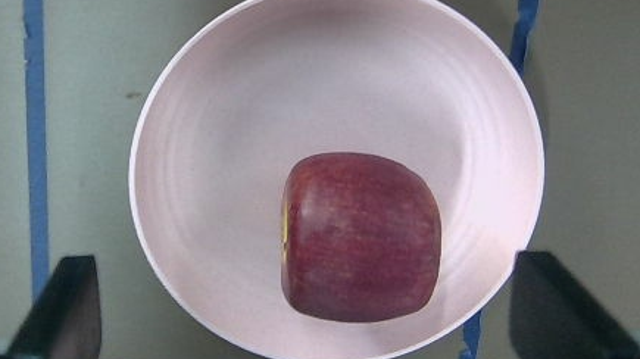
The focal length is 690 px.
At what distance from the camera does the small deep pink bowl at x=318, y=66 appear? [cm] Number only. 33.6
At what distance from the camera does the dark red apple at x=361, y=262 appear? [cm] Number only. 28.1
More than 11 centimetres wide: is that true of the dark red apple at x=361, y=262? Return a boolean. false
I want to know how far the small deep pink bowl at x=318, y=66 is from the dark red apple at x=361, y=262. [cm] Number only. 10.0
